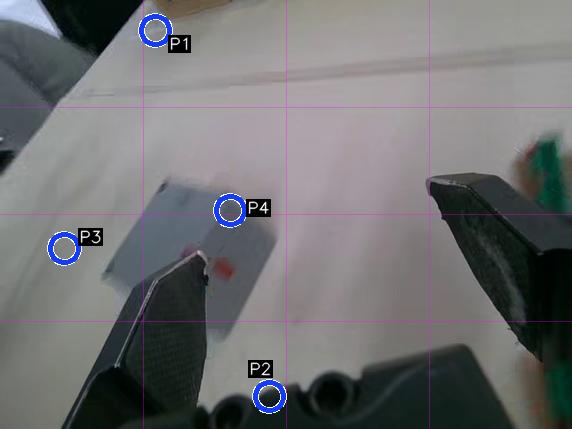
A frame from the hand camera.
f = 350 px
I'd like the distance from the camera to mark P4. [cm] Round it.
18 centimeters
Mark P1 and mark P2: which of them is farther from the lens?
mark P1
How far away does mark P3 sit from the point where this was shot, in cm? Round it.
30 centimeters
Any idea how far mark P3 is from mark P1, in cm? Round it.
32 centimeters
